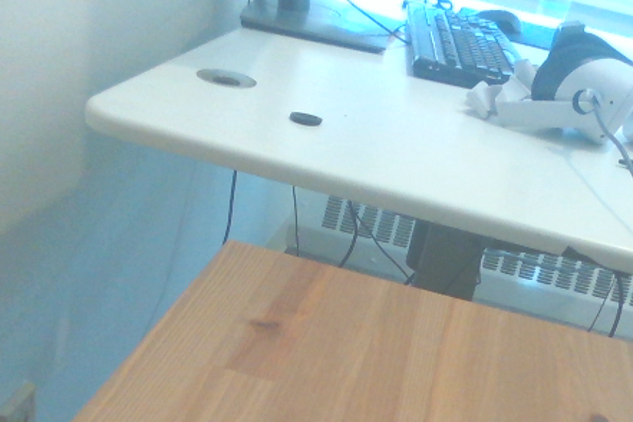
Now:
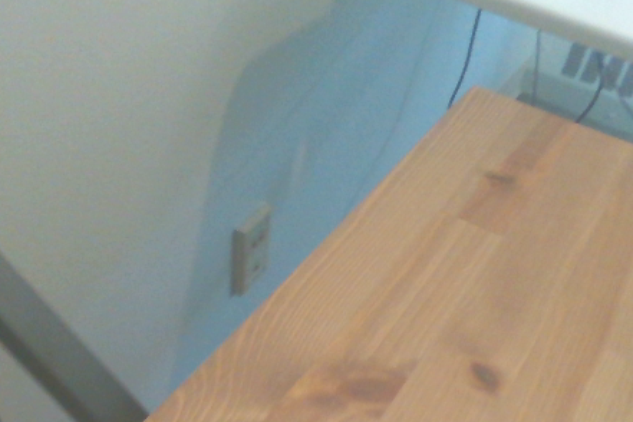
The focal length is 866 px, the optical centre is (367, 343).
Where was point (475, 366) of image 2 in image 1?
out of view
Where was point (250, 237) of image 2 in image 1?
[13, 420]
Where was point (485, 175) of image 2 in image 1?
[250, 323]
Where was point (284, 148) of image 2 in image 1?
[44, 321]
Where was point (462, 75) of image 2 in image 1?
[226, 233]
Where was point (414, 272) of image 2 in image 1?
out of view
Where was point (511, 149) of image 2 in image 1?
[272, 297]
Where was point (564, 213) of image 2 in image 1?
[331, 352]
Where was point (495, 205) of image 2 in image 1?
[262, 353]
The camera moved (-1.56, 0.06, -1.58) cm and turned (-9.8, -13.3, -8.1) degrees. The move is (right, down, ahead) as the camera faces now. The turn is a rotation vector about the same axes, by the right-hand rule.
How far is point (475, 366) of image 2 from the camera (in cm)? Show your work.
Same point in image 1: out of view, so can't triangulate
Depth ≈ 45.0 cm
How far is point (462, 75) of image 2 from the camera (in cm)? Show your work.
Same point in image 1: (226, 233)
Lens distortion: small
Corrected for the turn = (226, 233) rotated by (9.8, 13.3, 8.1) degrees = (455, 74)
Parallax in x = 455 − 462 = -7 px, too small to triangulate
Depth ≈ 190.2 cm
